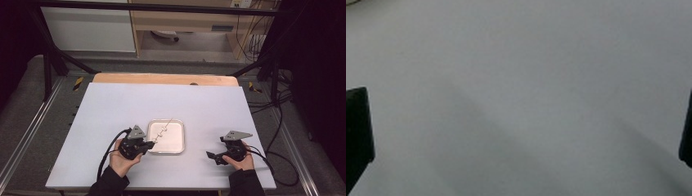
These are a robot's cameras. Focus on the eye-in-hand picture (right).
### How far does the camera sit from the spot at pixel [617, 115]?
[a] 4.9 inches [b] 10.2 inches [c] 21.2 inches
[a]

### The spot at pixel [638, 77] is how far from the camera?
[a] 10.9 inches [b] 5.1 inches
[b]

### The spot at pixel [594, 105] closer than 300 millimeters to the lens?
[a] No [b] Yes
[b]

